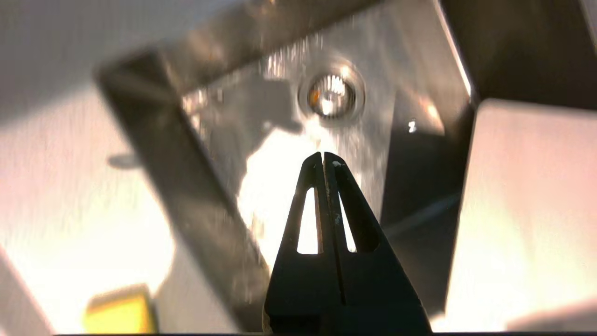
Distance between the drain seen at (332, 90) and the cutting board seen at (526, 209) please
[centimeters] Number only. 31.7
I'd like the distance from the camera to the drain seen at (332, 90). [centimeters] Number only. 50.6
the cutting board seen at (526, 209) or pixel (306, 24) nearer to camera cutting board seen at (526, 209)
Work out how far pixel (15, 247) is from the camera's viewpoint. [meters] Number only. 0.284
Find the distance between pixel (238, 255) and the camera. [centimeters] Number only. 42.7
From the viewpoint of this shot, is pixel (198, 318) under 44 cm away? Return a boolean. true
